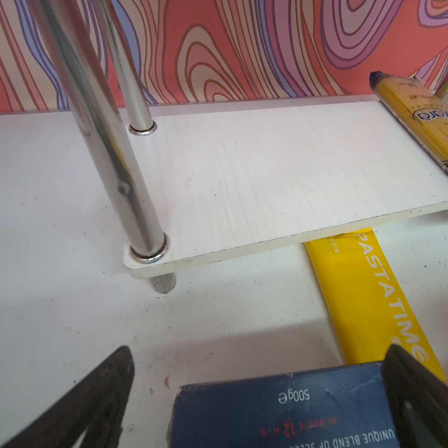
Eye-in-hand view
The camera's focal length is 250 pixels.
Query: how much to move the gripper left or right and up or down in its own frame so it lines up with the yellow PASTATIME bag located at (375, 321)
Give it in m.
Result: Right by 0.109 m, then down by 0.090 m.
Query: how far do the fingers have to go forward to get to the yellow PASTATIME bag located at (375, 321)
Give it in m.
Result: 0.098 m.
